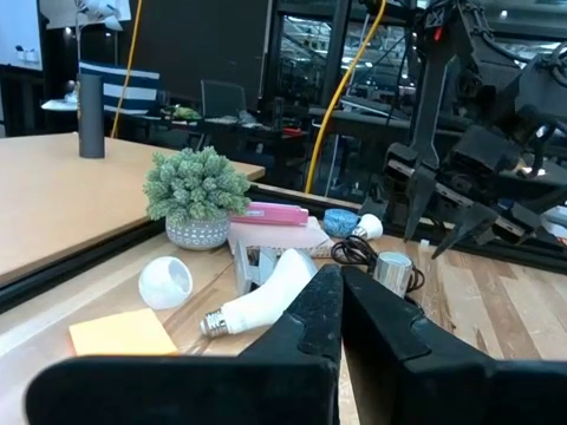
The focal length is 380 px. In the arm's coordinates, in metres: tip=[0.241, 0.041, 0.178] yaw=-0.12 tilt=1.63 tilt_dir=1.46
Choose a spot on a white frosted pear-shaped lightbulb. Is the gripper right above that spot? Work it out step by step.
White frosted pear-shaped lightbulb: at (254, 311)
Going straight down, the gripper lands: below the picture
Error right in the picture: about -0.031 m
Error up in the picture: about 0.240 m
Picture right, in the arm's axes = (cos(yaw), sin(yaw)) = (cos(-0.12), sin(-0.12)) = (0.993, -0.120)
Picture up, in the arm's axes = (-sin(yaw), cos(yaw)) = (0.120, 0.993)
Move = error right * picture right + error up * picture up = -0.031 * (0.993, -0.120) + 0.240 * (0.120, 0.993) = (-0.002, 0.242) m
Target = tip + move = (0.241, 0.041) + (-0.002, 0.242) = (0.239, 0.283) m
Distance to move = sqrt((-0.002)^2 + 0.242^2) = 0.242 m
Lined up (within 0.02 m)? 0.242 >= 0.02, so no
